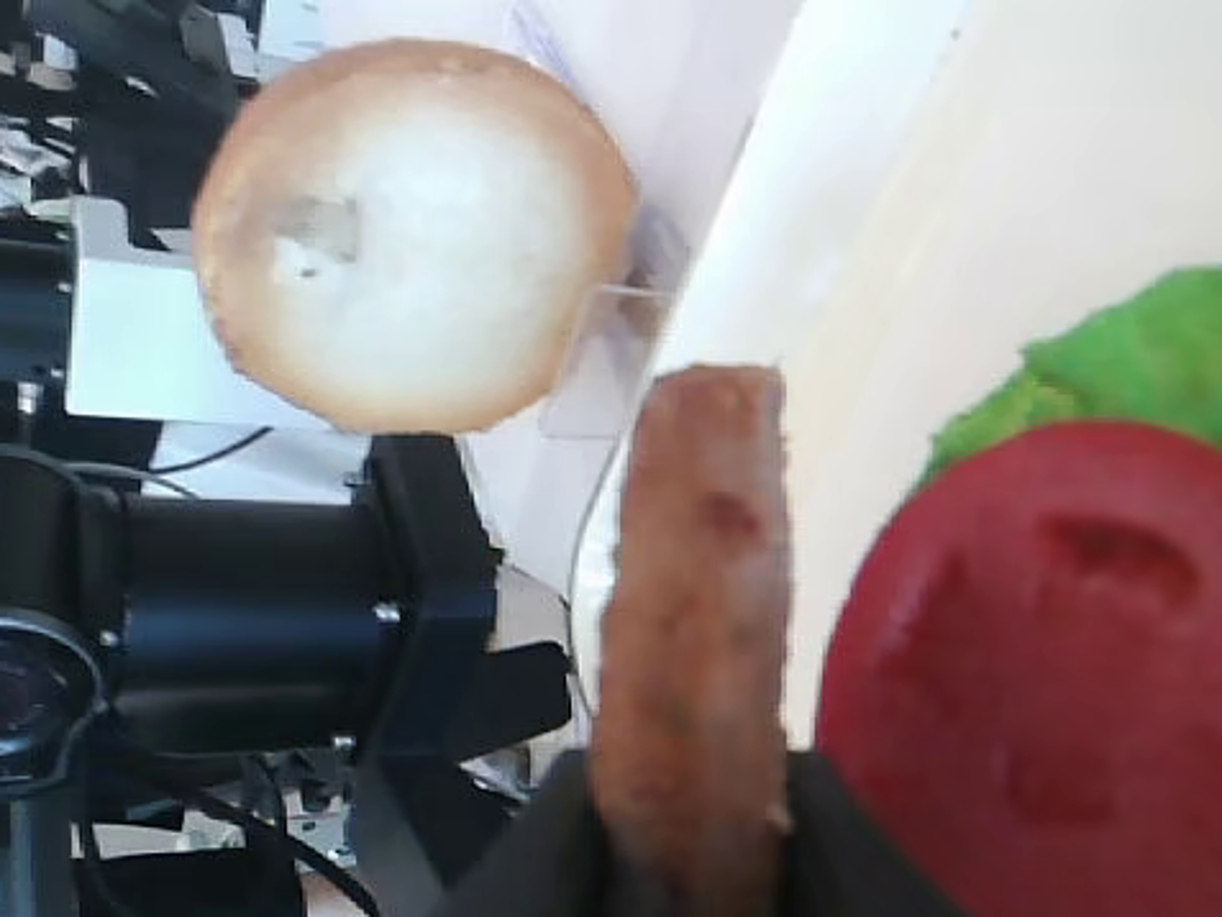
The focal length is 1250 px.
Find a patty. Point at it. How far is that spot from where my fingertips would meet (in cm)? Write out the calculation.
Where the fingertips would meet: pixel (686, 832), depth ≈ 12.2 cm
Patty: pixel (690, 669), depth ≈ 10.0 cm
Forward = object depth - fingertip depth = 10.0 - 12.2 = -2.2 cm
Right of the fingertips ≈ 0.0 cm
Down from the fingertips ≈ -1.8 cm
Total distance = √(forward² + right² + down²) = √((-2.2)² + 0.0² + (-1.8)²) = 2.8 cm
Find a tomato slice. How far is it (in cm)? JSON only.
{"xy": [1120, 795], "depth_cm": 13.6}
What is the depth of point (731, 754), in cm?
9.9
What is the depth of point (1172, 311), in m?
0.140
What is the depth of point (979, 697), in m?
0.155
